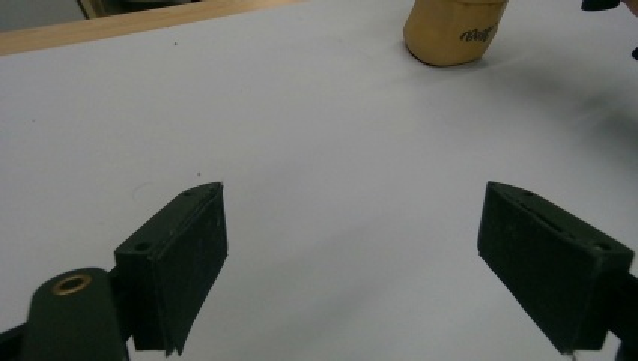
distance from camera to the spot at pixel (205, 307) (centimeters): 16.5
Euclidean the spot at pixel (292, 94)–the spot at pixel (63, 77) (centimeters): 19.6
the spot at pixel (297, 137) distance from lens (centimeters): 24.6
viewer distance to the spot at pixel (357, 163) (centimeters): 23.2
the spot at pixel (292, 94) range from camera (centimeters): 27.8
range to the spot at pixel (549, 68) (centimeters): 32.5
